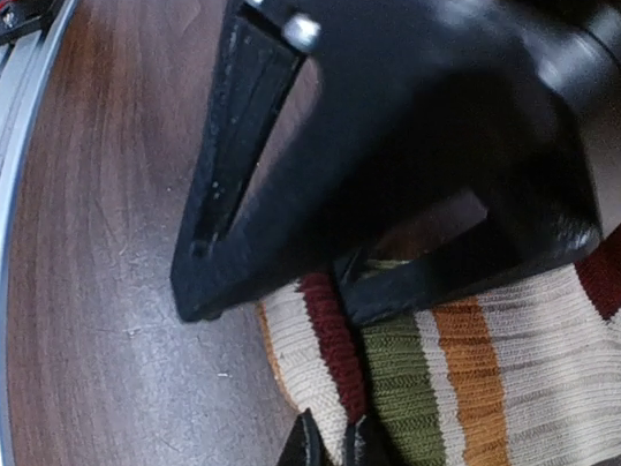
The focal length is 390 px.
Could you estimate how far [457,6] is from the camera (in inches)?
1.06

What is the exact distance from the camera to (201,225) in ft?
0.26

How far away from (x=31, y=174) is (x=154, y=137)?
0.07 m

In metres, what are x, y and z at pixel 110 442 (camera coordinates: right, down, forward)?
(-0.063, 0.065, 0.099)

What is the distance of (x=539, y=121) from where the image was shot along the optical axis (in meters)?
0.04

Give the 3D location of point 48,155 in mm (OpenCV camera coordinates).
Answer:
(-123, -35, 153)

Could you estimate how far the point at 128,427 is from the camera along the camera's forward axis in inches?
3.99

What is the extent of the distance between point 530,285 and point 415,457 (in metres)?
0.07

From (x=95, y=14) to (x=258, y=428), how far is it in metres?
0.27

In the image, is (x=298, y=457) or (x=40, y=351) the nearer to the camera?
(x=298, y=457)

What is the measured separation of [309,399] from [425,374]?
0.03 m

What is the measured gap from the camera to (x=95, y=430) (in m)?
0.10

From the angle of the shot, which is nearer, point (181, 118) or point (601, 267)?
point (601, 267)

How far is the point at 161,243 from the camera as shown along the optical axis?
131 mm

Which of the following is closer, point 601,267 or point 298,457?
point 298,457

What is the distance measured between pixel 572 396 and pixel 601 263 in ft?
0.16

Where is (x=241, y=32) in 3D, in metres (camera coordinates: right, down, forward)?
(-0.013, -0.036, 0.064)

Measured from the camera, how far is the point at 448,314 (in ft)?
0.36

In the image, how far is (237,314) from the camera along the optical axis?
11.9cm

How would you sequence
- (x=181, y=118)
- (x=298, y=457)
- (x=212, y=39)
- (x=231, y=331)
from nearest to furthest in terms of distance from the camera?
(x=298, y=457) < (x=231, y=331) < (x=181, y=118) < (x=212, y=39)

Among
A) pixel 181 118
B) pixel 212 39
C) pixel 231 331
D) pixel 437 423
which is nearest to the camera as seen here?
pixel 437 423

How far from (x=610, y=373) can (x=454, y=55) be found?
131mm

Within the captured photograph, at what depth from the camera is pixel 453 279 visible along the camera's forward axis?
0.09 metres
